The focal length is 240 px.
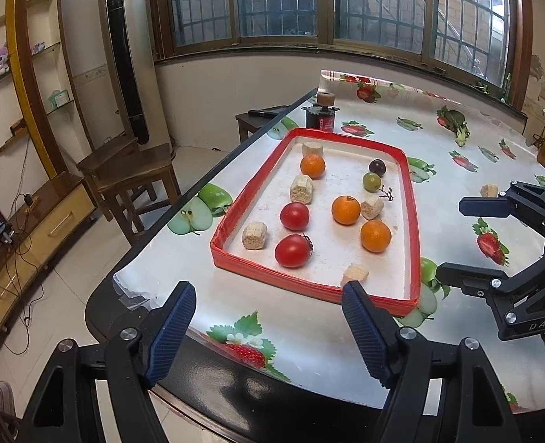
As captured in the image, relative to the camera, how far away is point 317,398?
0.143m

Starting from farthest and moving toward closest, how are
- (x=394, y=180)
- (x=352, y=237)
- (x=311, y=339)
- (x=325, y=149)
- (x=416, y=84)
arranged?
(x=416, y=84), (x=325, y=149), (x=394, y=180), (x=352, y=237), (x=311, y=339)

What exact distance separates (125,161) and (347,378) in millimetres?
1276

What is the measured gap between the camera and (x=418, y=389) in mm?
46

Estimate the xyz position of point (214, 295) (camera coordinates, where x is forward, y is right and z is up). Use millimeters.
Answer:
(219, -55, -70)

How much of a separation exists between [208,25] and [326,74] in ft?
5.256

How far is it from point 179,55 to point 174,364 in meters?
2.028

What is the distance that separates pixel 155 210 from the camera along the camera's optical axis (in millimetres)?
1439

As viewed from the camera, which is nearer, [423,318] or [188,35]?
[423,318]

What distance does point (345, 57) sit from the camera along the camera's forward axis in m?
1.144

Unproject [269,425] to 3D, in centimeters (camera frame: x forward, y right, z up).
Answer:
(13.0, -0.1, -14.8)

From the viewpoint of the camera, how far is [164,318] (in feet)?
0.268

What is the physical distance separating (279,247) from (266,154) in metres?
0.207

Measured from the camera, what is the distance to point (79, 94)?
3.959 ft

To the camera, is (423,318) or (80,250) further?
(80,250)

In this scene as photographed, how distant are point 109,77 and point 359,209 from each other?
2158 mm

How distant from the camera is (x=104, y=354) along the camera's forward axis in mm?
62

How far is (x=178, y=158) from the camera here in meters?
1.970

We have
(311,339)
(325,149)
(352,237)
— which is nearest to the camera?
(311,339)

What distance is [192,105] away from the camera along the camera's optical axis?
1.760m

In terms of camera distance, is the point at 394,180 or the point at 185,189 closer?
the point at 394,180

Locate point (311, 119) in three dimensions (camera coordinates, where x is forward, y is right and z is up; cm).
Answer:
(43.1, 7.6, 19.4)
